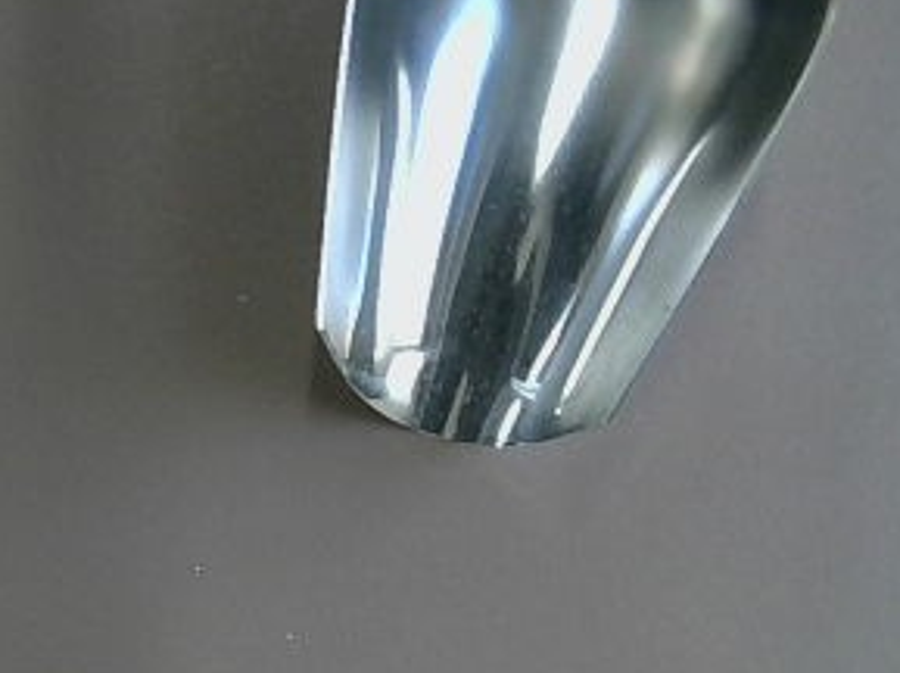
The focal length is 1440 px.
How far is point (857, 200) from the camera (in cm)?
33.0
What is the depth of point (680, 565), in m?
0.332
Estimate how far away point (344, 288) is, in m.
0.313
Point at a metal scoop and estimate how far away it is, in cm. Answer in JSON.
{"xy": [583, 107], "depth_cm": 30.8}
